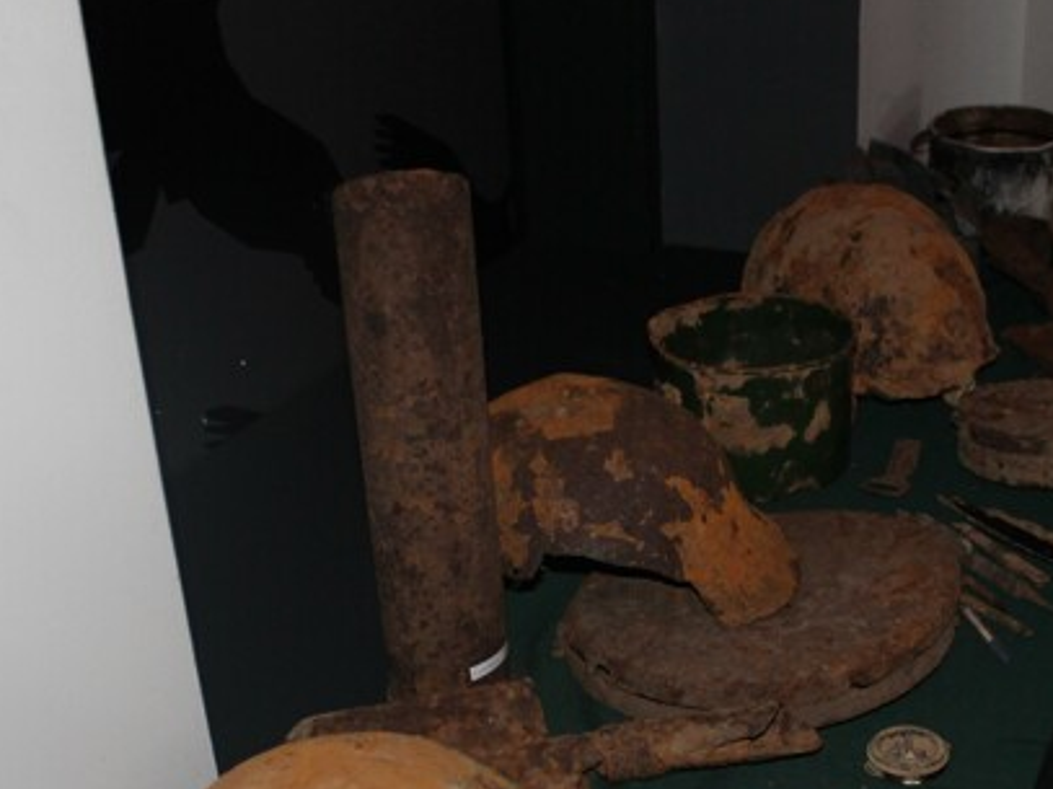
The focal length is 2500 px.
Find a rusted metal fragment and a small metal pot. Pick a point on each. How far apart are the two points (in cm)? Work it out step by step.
Rusted metal fragment: pixel (573, 756), depth ≈ 154.2 cm
Small metal pot: pixel (761, 384), depth ≈ 185.2 cm
Difference in the image plane ≈ 28.9 cm
Depth difference = 185.2 - 154.2 = 31.0 cm
Straight-line distance = √(difference in the image plane² + depth difference²) = √(28.9² + 31.0²) = 42.4 cm
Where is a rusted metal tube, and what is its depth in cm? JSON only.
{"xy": [423, 425], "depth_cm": 152.3}
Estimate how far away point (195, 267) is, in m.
1.870
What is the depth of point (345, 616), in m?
1.884
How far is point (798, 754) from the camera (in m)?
1.588
